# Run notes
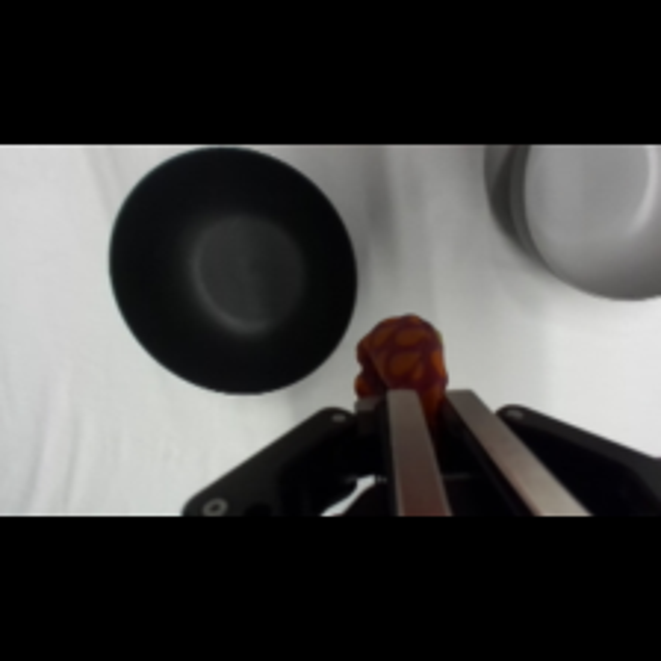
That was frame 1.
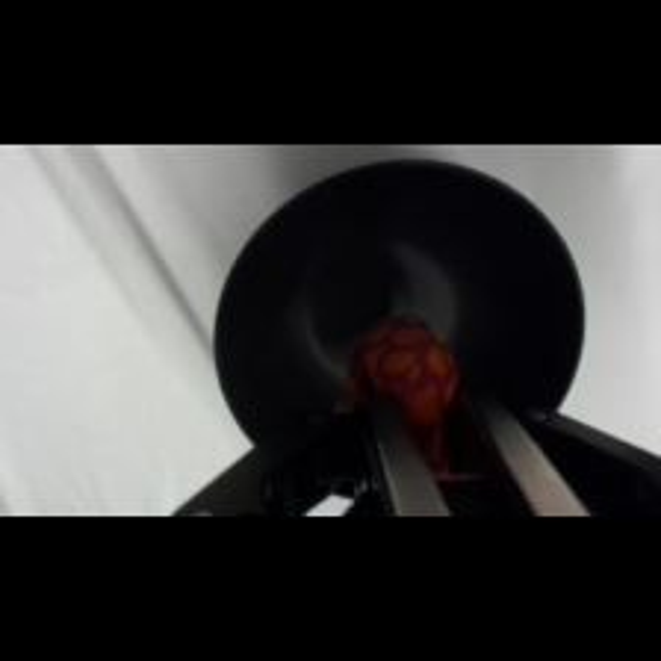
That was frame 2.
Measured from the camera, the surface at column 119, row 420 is 25.0 cm away.
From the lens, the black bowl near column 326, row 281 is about 21.7 cm away.
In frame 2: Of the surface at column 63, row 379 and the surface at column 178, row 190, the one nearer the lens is the surface at column 178, row 190.
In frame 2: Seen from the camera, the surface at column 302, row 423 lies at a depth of 10.5 cm.
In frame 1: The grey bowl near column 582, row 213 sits 30.7 cm from the camera.
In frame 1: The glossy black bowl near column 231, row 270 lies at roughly 31.1 cm from the camera.
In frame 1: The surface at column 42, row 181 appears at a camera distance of 29.2 cm.
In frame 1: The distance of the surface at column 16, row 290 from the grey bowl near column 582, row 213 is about 49.8 cm.
